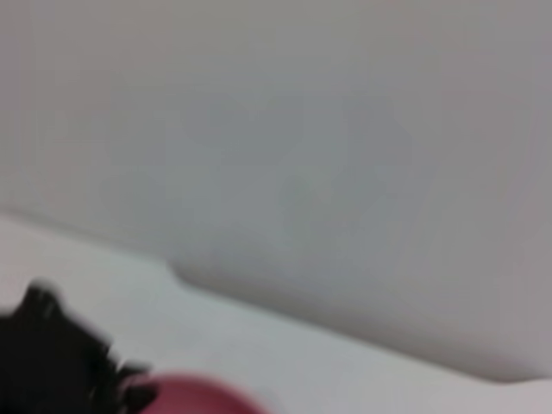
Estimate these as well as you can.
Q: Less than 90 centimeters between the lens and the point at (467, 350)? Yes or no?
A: Yes.
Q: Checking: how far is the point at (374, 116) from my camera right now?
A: 38.2 centimeters.
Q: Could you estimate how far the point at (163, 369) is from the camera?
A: 46.4 centimeters.
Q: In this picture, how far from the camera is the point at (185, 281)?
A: 58.1 centimeters.
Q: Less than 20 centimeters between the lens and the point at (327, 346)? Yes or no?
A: No.
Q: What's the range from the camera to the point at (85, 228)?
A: 60.9 centimeters.
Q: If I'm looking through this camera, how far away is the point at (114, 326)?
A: 50.7 centimeters.
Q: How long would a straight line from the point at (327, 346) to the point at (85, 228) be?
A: 31.5 centimeters.
